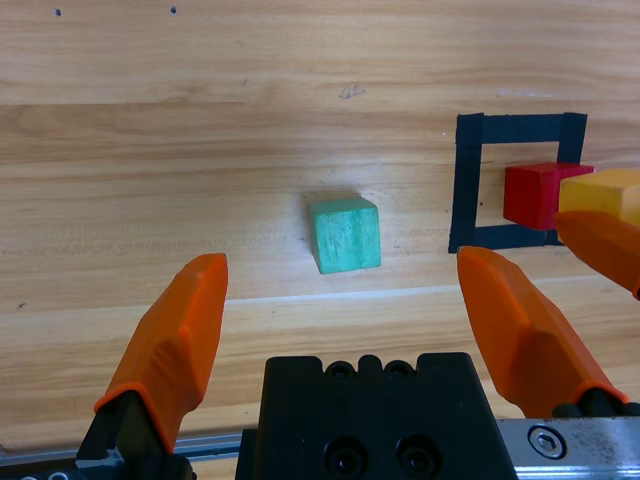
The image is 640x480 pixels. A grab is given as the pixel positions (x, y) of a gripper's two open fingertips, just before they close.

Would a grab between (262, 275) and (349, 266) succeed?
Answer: No

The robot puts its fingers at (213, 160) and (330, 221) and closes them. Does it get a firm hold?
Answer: No

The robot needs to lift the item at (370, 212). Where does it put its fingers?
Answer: [[296, 235], [383, 224]]

